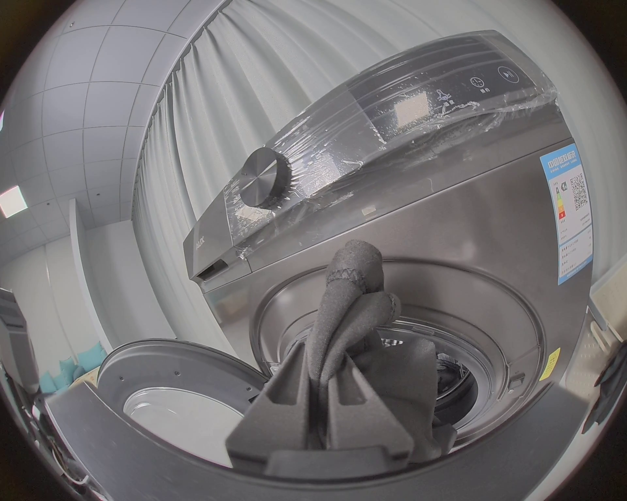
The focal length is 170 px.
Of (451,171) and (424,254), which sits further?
(424,254)

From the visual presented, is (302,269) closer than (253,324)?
Yes

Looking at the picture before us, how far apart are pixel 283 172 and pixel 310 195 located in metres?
0.035

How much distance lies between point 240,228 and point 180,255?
155.4 centimetres

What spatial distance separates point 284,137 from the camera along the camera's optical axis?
0.486 ft

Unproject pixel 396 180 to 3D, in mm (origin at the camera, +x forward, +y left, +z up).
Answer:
(110, -60, 51)

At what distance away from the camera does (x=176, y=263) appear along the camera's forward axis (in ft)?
4.616

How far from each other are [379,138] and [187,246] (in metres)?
0.376

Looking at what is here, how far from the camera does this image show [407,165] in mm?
103

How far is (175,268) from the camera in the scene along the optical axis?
145.3cm

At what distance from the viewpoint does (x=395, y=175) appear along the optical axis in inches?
4.30

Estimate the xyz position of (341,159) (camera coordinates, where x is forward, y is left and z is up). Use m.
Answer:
(0.120, -0.021, 0.070)

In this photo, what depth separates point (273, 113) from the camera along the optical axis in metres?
0.628

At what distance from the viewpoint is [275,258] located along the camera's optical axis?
0.184 meters

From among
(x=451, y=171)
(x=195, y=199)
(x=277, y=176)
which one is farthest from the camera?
(x=195, y=199)

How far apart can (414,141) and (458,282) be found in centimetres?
11.6

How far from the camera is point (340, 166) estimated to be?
0.398ft

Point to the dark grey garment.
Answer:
[352,307]
